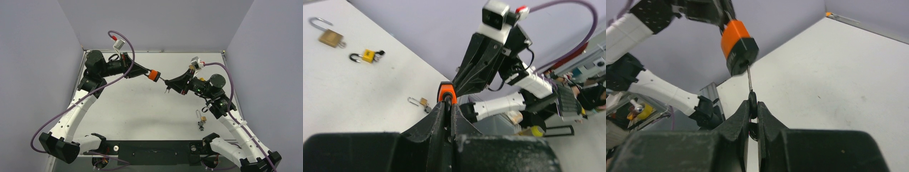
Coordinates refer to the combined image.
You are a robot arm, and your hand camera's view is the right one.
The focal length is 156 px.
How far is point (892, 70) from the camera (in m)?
0.49
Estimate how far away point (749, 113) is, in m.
0.13
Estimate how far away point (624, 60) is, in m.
0.42
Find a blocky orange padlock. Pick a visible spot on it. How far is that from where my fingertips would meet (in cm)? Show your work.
Where the fingertips would meet: at (753, 104), depth ≈ 14.9 cm
Blocky orange padlock: at (738, 46), depth ≈ 15.2 cm
Forward = object depth - fingertip depth = 15.2 - 14.9 = 0.3 cm
Right of the fingertips ≈ -1.4 cm
Down from the fingertips ≈ -5.6 cm
Total distance = √(forward² + right² + down²) = √(0.3² + (-1.4)² + (-5.6)²) = 5.8 cm
